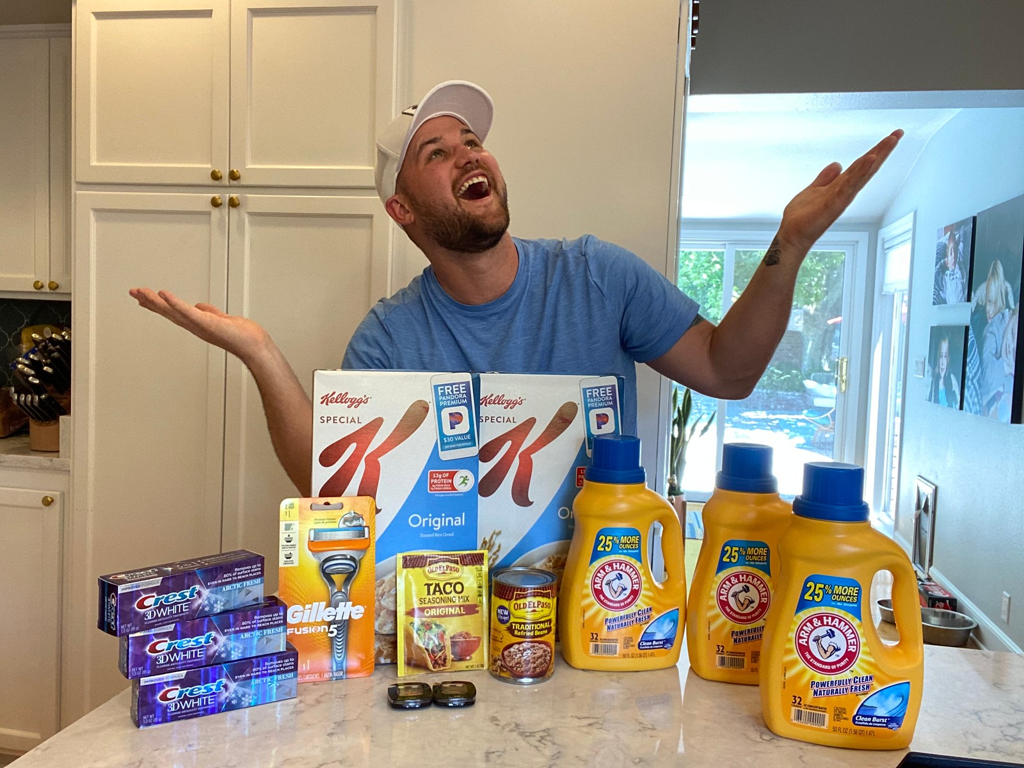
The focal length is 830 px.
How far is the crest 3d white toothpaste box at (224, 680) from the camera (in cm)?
79.2
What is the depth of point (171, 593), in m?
0.792
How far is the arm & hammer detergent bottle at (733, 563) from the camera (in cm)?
88.7
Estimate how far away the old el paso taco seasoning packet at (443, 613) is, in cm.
88.5
